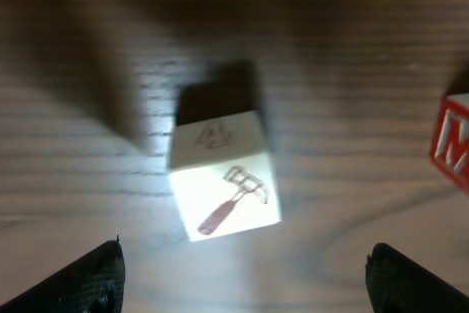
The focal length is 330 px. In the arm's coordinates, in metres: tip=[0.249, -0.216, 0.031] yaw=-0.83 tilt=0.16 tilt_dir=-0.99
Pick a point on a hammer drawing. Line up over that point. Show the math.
Hammer drawing: at (218, 216)
Spot straight below the gripper: (238, 232)
Gap right in the picture: about -0.006 m
Gap up in the picture: about 0.007 m
Picture right, in the arm's axes = (cos(yaw), sin(yaw)) = (cos(-0.83), sin(-0.83)) = (0.675, -0.738)
Picture up, in the arm's axes = (-sin(yaw), cos(yaw)) = (0.738, 0.675)
Move = gap right * picture right + gap up * picture up = -0.006 * (0.675, -0.738) + 0.007 * (0.738, 0.675) = (0.001, 0.009) m
Goal = tip + move = (0.249, -0.216) + (0.001, 0.009) = (0.250, -0.207) m
Length of the move = sqrt(0.001^2 + 0.009^2) = 0.009 m
Already lined up (within 0.02 m)? 0.009 < 0.02, so yes
